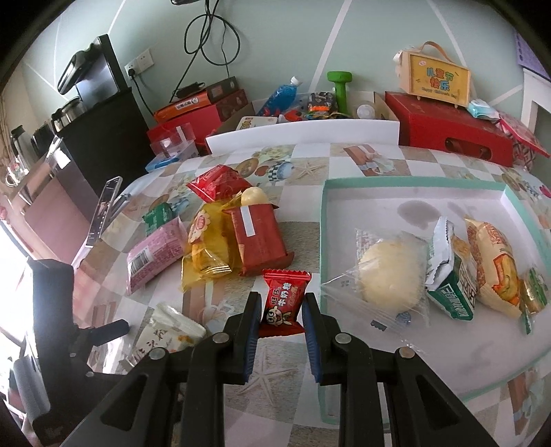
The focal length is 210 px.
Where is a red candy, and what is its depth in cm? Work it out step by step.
Pixel: (283, 303)
Endpoints: (282, 336), (287, 270)
Apparent span = √((287 − 282)² + (336 − 270)²) = 66 px
True span ≈ 3.8 cm
Depth = focal length × true span ÷ apparent span = 210 × 3.8 ÷ 66 = 12.1 cm
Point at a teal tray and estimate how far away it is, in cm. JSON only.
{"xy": [324, 220], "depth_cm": 20.2}
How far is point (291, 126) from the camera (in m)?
0.362
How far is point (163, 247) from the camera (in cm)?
21.5
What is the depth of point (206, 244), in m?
0.189
